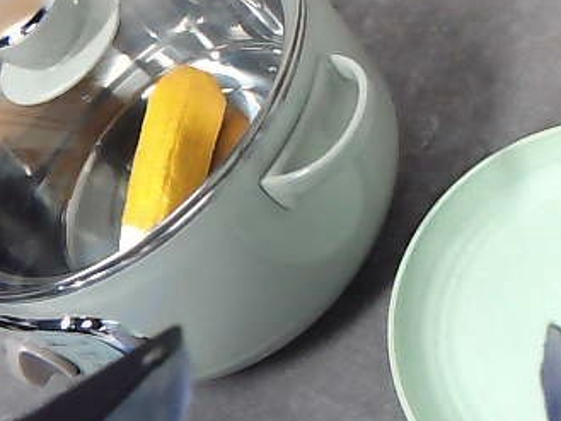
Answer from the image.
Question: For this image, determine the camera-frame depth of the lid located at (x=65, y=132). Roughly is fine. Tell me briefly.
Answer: 480 millimeters or so.

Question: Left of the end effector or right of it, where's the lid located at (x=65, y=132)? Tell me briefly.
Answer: The answer is left.

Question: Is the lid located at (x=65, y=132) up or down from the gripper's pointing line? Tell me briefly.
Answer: The gripper should go down.

